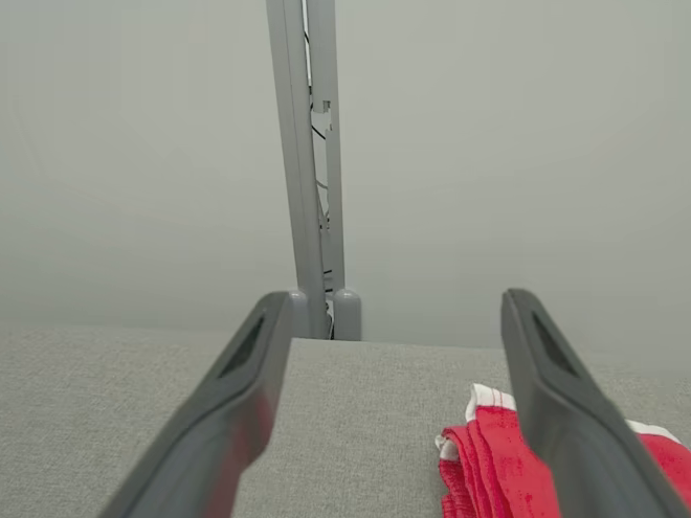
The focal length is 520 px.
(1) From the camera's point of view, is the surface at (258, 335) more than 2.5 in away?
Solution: Yes
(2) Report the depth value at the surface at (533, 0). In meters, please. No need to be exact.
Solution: 0.50 m
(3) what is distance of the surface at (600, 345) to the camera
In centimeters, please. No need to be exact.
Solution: 71 cm
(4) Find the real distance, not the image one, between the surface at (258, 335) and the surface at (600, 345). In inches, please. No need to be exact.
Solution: 29 in
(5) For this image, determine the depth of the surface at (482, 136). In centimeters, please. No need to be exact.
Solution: 58 cm
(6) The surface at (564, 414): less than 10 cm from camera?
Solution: Yes
